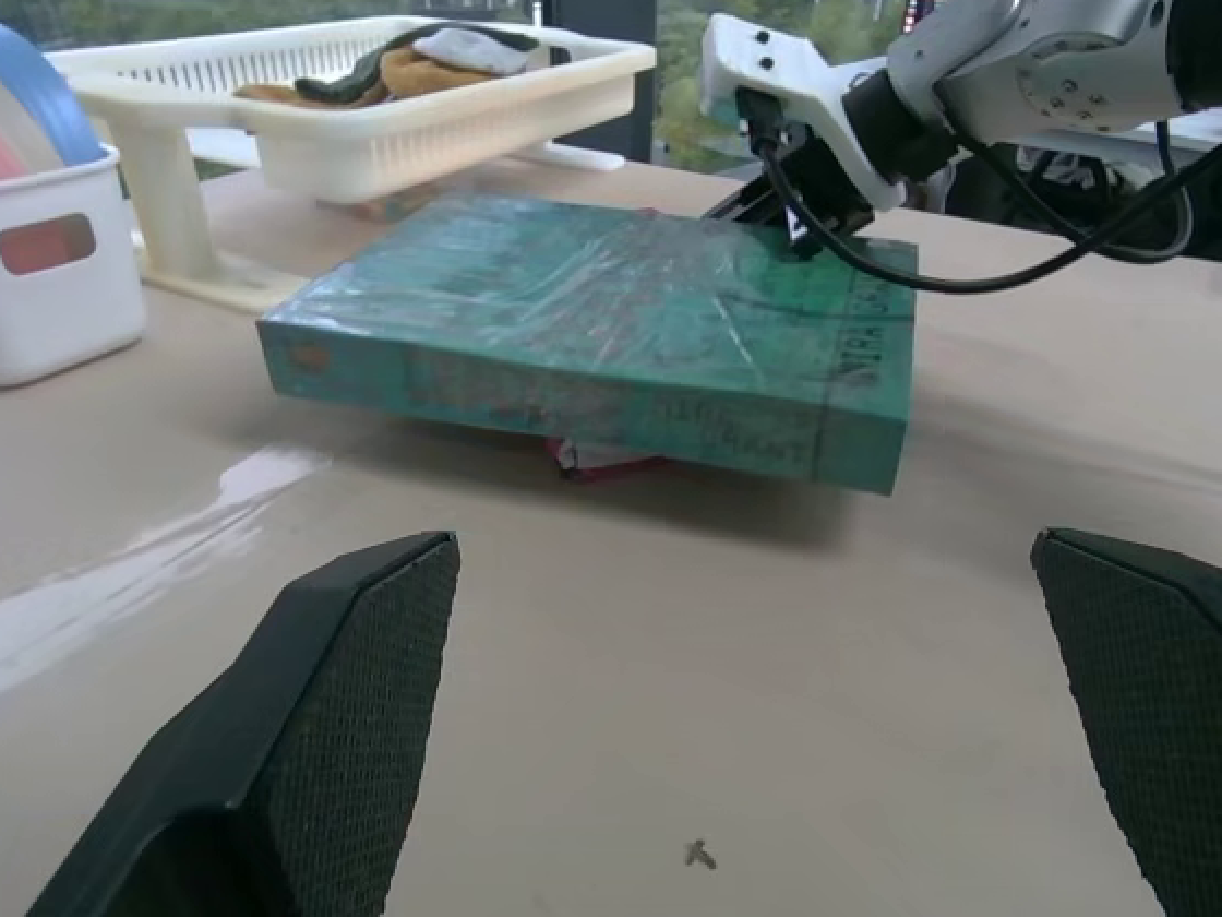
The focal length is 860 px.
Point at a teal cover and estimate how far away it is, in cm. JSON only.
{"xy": [677, 337], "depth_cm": 31.6}
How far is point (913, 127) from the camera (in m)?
0.36
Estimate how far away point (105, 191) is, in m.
0.36
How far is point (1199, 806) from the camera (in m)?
0.07
